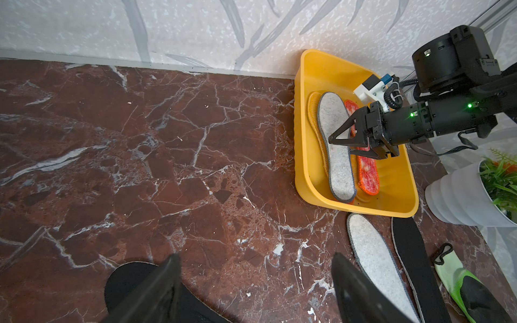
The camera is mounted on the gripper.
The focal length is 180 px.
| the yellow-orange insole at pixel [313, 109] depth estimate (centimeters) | 42 |
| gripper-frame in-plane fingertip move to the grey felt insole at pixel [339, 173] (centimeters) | right by 17, down by 10 |
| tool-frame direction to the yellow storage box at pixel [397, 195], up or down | down |
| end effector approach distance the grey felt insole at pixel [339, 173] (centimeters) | 26 |
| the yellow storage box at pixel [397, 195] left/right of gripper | right |
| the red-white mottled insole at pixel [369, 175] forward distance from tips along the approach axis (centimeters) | 28 |
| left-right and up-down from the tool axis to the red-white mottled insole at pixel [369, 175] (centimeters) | right by 25, down by 12 |
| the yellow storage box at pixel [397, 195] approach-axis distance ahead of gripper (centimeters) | 25 |
